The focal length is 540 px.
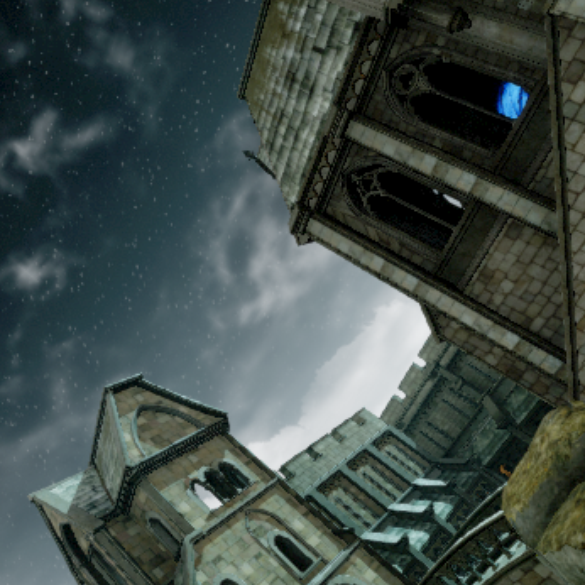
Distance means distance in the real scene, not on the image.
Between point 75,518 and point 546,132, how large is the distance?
22134 mm

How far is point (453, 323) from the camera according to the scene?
18322mm

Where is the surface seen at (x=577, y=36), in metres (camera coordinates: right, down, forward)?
(5.86, -5.22, 13.52)

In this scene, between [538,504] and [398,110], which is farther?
[398,110]

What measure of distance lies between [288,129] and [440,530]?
68.0 ft

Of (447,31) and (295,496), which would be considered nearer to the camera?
(447,31)

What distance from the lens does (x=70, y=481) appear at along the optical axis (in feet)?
81.8

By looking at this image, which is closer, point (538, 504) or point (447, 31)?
point (538, 504)

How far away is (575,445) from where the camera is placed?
8.43 meters

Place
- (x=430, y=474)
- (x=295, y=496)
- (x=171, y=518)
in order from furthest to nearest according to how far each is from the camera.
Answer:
(x=430, y=474) → (x=295, y=496) → (x=171, y=518)

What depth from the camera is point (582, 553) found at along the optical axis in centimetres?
659

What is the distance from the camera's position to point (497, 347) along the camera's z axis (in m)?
17.4

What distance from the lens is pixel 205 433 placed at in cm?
2533

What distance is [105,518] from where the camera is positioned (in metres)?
21.9

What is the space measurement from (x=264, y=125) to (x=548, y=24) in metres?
11.4

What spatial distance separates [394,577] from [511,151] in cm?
1672

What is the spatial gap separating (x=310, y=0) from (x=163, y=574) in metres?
22.5

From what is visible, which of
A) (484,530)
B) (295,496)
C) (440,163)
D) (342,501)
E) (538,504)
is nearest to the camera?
(538,504)

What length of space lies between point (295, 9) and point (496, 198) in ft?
34.8

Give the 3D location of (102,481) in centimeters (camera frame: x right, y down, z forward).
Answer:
(-952, 945, 2487)

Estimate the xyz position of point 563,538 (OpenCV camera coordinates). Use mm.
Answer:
(3415, 3190, 7044)

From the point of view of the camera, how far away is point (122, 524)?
22.1 meters

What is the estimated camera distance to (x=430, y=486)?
1224 inches
